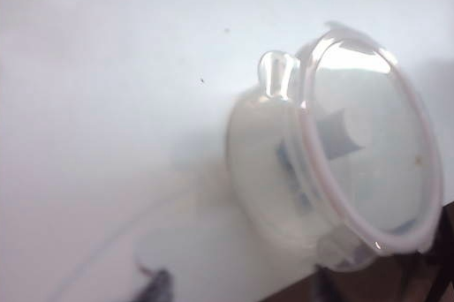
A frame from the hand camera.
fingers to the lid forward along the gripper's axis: 18 cm.
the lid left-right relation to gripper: Right.
